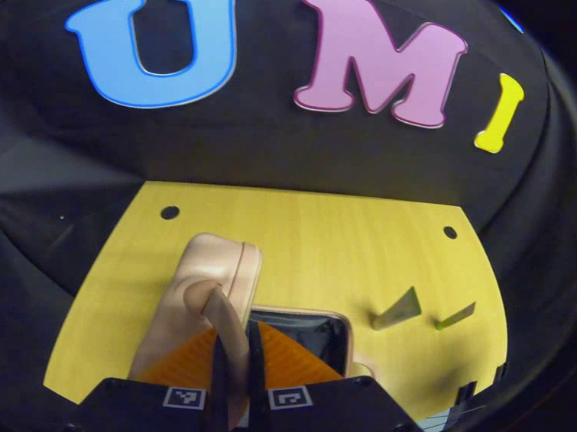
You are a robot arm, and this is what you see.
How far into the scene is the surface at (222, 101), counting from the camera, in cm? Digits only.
43.3
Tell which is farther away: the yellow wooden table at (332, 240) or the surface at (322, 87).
yellow wooden table at (332, 240)
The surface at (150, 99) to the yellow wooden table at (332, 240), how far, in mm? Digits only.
566
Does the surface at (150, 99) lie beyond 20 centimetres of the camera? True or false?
True
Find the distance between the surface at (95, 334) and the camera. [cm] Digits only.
33.1
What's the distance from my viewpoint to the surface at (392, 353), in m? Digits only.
0.407
